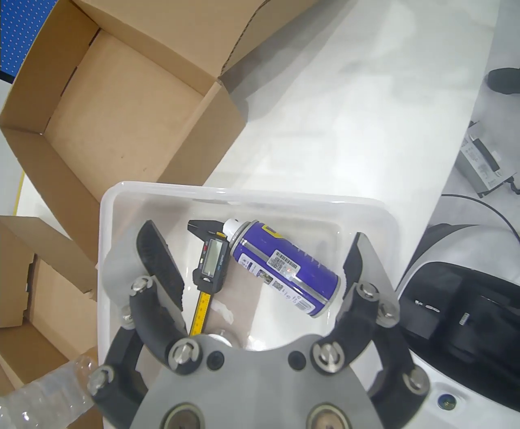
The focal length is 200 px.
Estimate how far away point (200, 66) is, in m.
0.157
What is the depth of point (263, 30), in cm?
14.6
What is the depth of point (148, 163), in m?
0.248
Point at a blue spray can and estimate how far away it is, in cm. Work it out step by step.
Position in the image: (286, 270)
Opposite edges: (223, 224), (332, 302)
Apparent size = √((332 - 223)² + (302 - 224)²) = 134 px
Actual size ≈ 11.5 cm
Distance from the camera = focal length × actual size / apparent size = 200 × 11.5 / 134 = 17.2 cm
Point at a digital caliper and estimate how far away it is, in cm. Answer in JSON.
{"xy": [211, 264], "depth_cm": 20.4}
